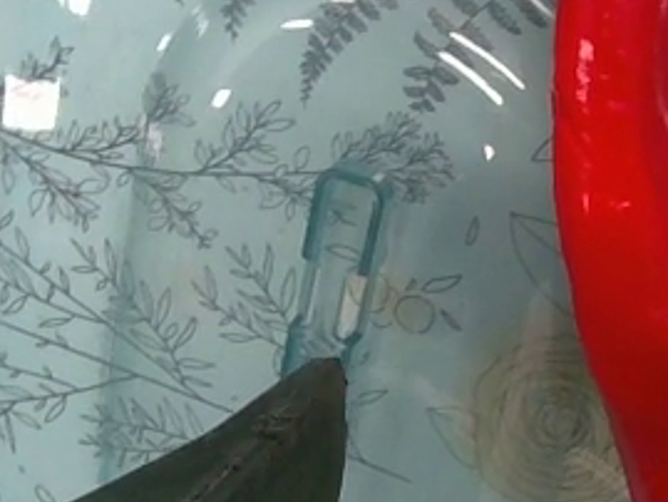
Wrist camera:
- What distance separates the surface at (1, 393) from the camera in centimeters?
- 24.0 cm
- What distance separates the surface at (180, 289) from the camera in centimeters?
- 21.4 cm
- What distance separates the surface at (189, 279) from the camera in centimeters?
- 21.2 cm
- What distance separates the surface at (257, 28) from the camera in centimeters?
- 19.0 cm
